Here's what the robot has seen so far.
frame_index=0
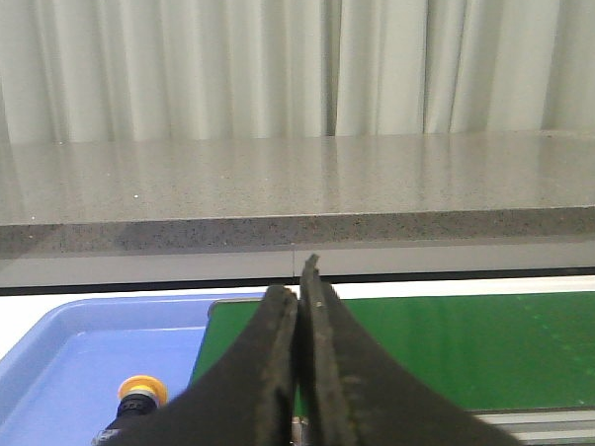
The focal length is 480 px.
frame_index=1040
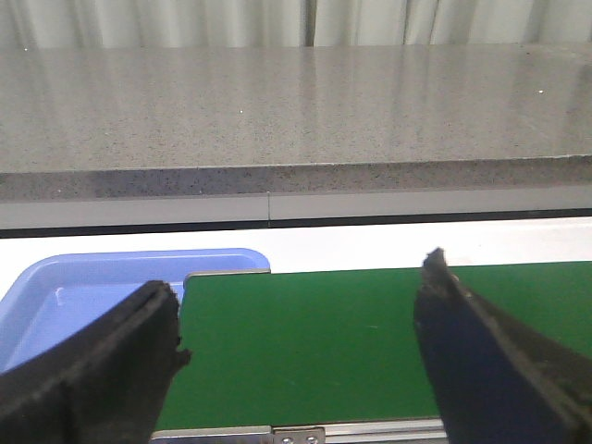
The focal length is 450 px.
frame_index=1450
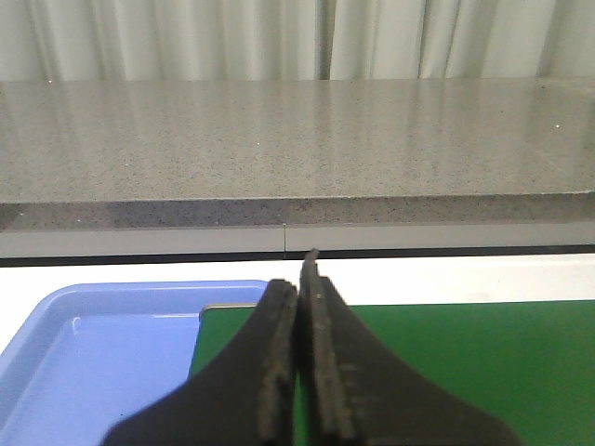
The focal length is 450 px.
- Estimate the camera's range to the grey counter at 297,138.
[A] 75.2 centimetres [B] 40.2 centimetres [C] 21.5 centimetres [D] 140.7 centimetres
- [A] 75.2 centimetres
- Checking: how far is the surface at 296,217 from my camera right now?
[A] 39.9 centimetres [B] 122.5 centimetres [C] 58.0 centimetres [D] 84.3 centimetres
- [C] 58.0 centimetres
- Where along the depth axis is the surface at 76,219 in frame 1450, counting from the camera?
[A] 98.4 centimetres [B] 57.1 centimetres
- [B] 57.1 centimetres
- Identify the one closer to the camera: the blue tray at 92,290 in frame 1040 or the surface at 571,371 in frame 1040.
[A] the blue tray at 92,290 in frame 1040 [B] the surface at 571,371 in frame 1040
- [B] the surface at 571,371 in frame 1040
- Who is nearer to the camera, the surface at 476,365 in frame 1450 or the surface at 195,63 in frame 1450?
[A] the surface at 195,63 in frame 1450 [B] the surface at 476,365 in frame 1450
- [B] the surface at 476,365 in frame 1450
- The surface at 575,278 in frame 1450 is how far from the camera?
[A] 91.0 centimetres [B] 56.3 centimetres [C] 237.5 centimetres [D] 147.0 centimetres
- [B] 56.3 centimetres
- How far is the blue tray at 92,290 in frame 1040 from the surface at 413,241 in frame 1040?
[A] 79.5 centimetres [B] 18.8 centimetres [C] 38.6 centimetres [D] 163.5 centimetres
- [C] 38.6 centimetres
